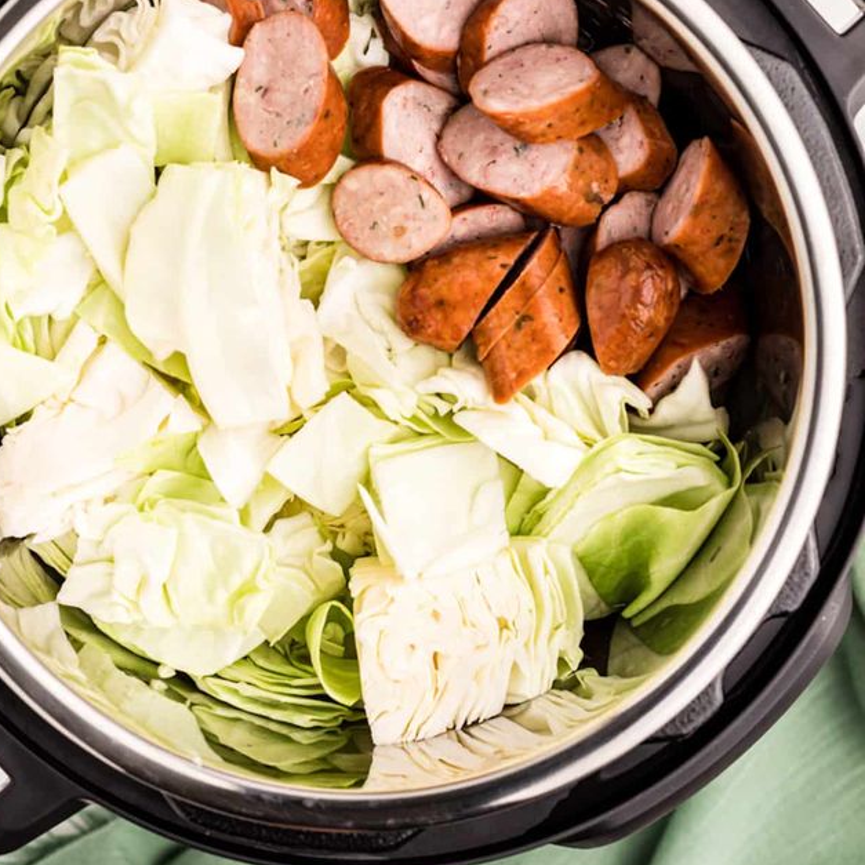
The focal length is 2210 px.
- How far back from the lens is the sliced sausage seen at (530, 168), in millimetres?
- Measured from the camera, the sliced sausage seen at (530, 168) is 600 millimetres away.
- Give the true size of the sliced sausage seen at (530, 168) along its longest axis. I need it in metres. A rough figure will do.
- End to end, the sliced sausage seen at (530, 168) spans about 0.05 metres.
